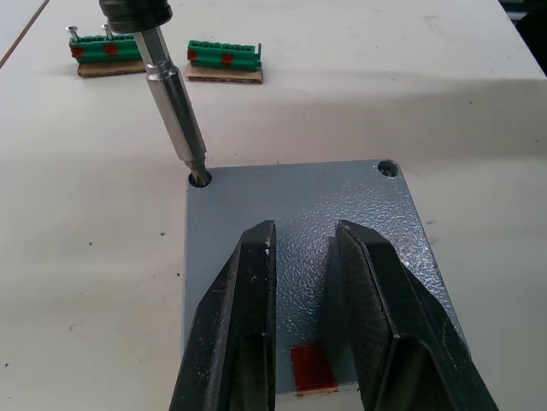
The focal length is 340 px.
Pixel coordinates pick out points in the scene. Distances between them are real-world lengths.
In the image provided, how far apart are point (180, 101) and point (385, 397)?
85mm

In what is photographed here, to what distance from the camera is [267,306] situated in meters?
0.06

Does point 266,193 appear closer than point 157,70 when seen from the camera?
No

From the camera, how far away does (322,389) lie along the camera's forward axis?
8.1cm

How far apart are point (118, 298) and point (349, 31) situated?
0.827 feet

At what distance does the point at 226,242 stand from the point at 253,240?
0.02m

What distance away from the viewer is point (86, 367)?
0.13 meters

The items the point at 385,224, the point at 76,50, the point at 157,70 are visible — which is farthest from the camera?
the point at 76,50

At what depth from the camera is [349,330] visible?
0.283 feet

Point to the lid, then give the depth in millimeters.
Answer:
(256, 201), 109 millimeters

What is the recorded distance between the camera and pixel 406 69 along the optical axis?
0.805 ft

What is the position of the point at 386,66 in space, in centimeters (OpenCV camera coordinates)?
(8.4, -10.1, 24.6)

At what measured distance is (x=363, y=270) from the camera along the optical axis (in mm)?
75

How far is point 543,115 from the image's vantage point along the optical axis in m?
0.23

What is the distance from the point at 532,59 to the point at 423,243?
10.45 inches

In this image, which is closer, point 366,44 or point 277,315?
point 277,315

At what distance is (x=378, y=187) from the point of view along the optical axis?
0.381 ft

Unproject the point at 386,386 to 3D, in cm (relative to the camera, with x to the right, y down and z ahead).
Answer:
(2.2, 3.5, 6.4)
